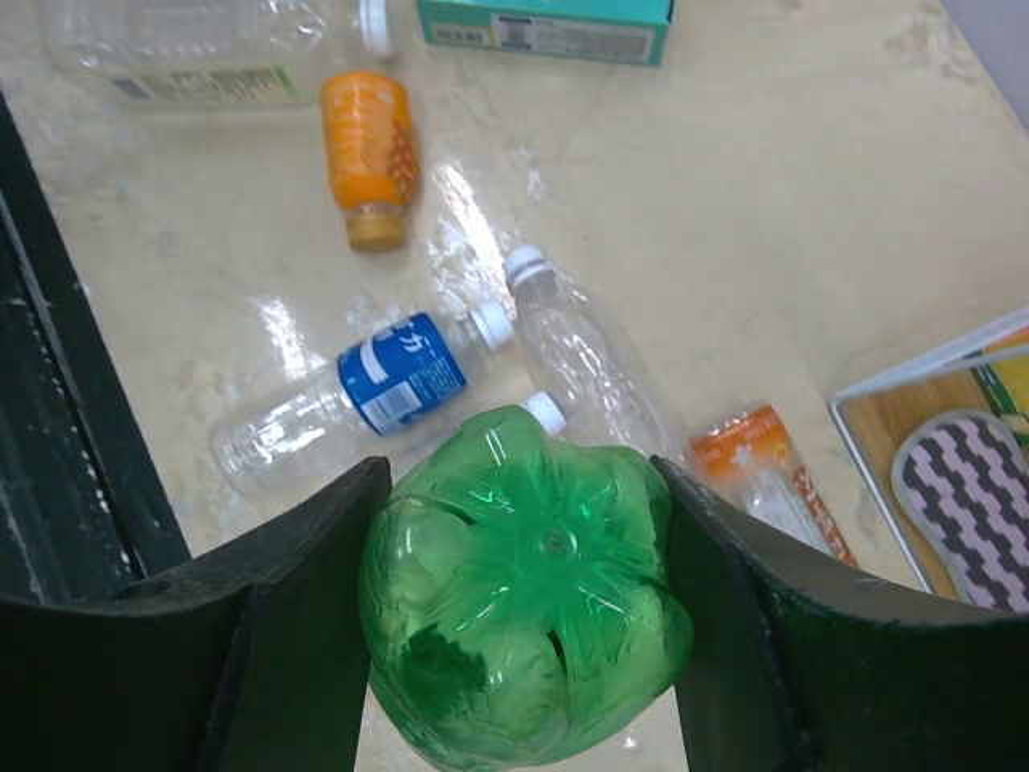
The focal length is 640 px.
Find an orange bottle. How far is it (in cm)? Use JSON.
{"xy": [365, 108], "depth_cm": 42.9}
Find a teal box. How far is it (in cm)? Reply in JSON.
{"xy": [605, 31], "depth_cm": 46.1}
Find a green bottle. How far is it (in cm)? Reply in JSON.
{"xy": [526, 628], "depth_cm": 9.9}
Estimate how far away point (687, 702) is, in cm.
11.1
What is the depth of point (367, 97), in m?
0.430
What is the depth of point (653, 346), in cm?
46.3
